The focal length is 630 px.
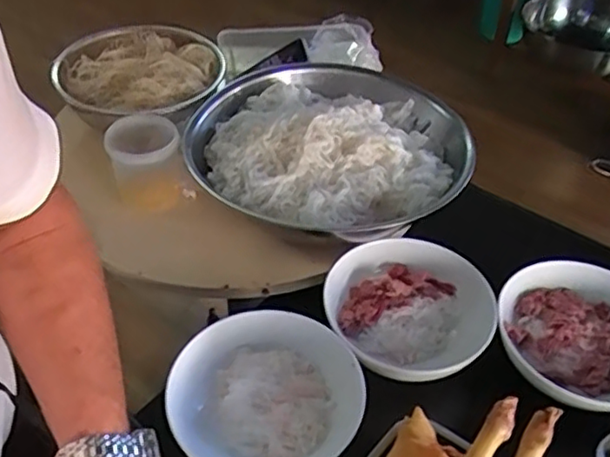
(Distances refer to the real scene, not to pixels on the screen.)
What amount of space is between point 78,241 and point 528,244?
2.498 ft

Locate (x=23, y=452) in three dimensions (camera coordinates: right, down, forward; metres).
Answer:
(-0.259, 0.206, 0.582)

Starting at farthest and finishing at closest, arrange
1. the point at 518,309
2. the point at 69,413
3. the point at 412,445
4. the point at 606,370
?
the point at 518,309, the point at 606,370, the point at 412,445, the point at 69,413

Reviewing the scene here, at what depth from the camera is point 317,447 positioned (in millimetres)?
642

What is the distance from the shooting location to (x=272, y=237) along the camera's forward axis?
819 millimetres

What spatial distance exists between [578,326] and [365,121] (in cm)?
36.5

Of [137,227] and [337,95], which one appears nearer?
[137,227]

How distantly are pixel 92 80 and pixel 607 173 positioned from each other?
1.595m

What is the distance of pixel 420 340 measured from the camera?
2.404ft

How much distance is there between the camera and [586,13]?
1.982 metres

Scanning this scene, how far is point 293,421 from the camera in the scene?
0.646 meters

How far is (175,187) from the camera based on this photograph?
85.8cm

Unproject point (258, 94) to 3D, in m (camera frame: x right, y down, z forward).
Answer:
(-0.066, -0.189, 0.893)

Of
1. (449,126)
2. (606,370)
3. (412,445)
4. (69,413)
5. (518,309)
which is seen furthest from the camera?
(449,126)

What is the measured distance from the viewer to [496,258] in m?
1.071

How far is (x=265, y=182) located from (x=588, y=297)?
16.08 inches

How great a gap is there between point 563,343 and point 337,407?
26.6cm

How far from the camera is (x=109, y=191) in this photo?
0.840 metres

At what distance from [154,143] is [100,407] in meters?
0.487

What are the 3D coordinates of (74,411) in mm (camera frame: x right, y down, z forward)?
(-142, 113, 391)

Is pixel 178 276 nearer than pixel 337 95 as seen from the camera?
Yes

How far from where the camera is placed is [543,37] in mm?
1940

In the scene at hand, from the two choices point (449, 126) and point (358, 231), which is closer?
point (358, 231)
